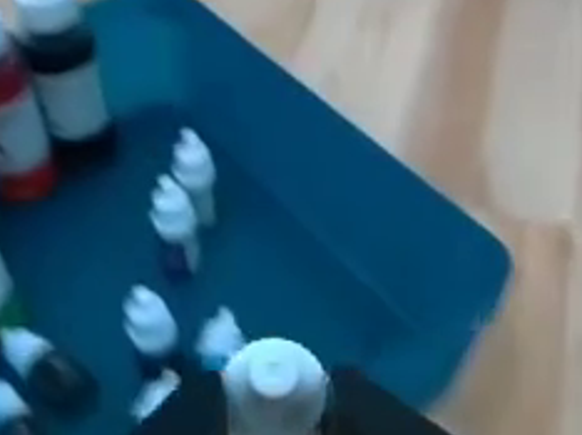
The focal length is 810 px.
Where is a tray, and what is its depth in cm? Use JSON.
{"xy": [354, 269], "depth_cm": 35.5}
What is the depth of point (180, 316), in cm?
34.9
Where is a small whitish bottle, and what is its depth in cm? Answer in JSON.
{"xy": [277, 381], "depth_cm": 10.1}
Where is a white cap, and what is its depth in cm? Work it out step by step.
Position in the image: (147, 319)
Edges: (132, 288), (163, 351)
Size in the image = sqrt((163 - 132)^2 + (351 - 288)^2) = 70 px
Physical size: about 2.6 cm
Distance = focal length * physical size / size in the image = 810 * 2.6 / 70 = 30.1 cm
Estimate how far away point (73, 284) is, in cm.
36.8
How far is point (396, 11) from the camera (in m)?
0.486
